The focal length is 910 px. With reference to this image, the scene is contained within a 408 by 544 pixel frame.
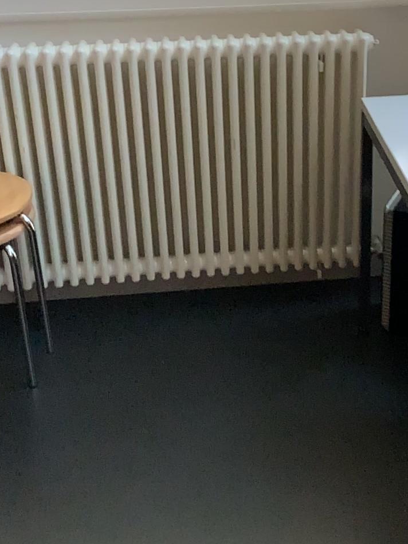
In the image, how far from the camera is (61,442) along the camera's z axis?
93.5 inches

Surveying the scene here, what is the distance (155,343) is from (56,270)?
0.39 m

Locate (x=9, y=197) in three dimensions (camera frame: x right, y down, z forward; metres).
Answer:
(-0.52, -0.20, 2.51)

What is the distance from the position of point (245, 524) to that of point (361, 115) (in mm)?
1172

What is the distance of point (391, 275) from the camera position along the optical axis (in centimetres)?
265

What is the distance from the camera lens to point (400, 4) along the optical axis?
98.6 inches

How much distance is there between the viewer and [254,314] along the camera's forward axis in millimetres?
2838

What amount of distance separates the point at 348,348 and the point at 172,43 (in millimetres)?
1009

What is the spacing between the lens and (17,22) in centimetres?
253

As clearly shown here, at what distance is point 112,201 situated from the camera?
2747mm

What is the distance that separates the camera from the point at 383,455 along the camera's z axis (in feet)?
7.39

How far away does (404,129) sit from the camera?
2165 millimetres

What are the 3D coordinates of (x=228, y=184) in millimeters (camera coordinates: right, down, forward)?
(72, -259, 2722)

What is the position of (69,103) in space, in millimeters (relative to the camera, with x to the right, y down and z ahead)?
(-385, -481, 2605)

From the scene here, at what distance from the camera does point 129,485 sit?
2229mm
